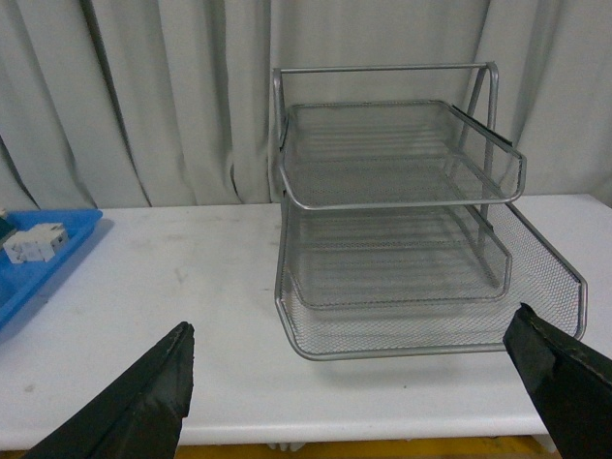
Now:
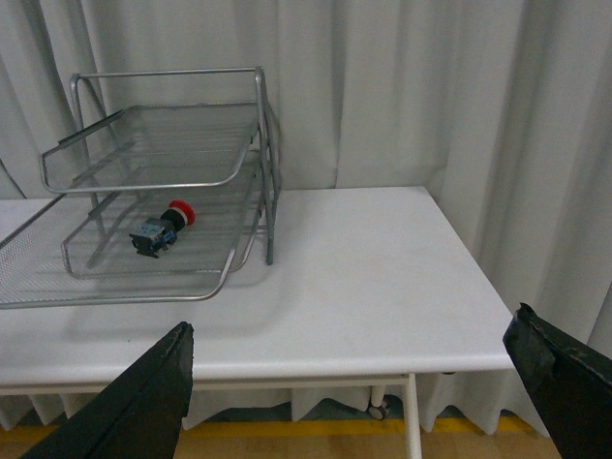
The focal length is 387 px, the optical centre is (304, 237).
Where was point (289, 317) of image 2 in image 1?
hidden
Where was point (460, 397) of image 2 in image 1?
hidden
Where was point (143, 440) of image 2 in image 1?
on the gripper
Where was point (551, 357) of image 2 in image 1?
on the gripper
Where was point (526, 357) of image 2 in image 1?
on the gripper
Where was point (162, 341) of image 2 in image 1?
on the gripper
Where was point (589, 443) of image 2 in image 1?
on the gripper
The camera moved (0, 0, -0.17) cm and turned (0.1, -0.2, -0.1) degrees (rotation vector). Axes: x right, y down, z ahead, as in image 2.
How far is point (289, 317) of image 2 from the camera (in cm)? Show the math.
Same point in image 1: hidden, so can't triangulate
Depth ≈ 49.2 cm
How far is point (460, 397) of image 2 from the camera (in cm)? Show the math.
Same point in image 1: hidden, so can't triangulate
Depth ≈ 101.2 cm
